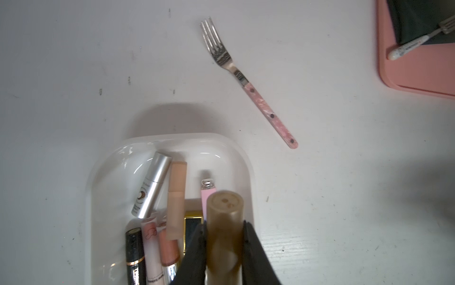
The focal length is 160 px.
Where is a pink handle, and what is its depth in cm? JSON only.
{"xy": [250, 90], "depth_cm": 23.5}
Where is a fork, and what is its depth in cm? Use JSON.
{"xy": [215, 46], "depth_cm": 23.8}
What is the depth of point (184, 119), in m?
0.23
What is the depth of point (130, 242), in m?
0.19
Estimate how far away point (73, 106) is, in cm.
21.5
